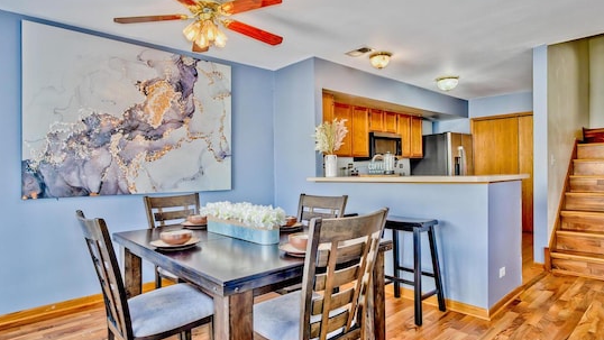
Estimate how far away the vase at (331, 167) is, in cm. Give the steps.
Edge pixels: (330, 154), (331, 177)
Actual span ≈ 24.5 cm
Span in pixels = √((331 - 330)² + (177 - 154)²) = 23 px
Focal length ≈ 370 px
Distance from the camera = focal length · actual span / span in pixels = 370 · 24.5 / 23 = 394.1 cm
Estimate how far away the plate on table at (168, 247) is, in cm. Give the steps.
Edge pixels: (150, 244), (199, 240)
Actual span ≈ 24.4 cm
Span in pixels = √((199 - 150)² + (244 - 240)²) = 49 px
Distance from the camera = focal length · actual span / span in pixels = 370 · 24.4 / 49 = 184.2 cm
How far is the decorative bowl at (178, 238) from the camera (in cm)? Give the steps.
Edge pixels: (160, 239), (192, 236)
Actual span ≈ 15.9 cm
Span in pixels = √((192 - 160)² + (239 - 236)²) = 32 px
Distance from the camera = focal length · actual span / span in pixels = 370 · 15.9 / 32 = 183.8 cm
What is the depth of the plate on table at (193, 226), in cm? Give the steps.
Edge pixels: (182, 225), (207, 227)
Actual span ≈ 15.7 cm
Span in pixels = √((207 - 182)² + (227 - 225)²) = 25 px
Distance from the camera = focal length · actual span / span in pixels = 370 · 15.7 / 25 = 232.4 cm
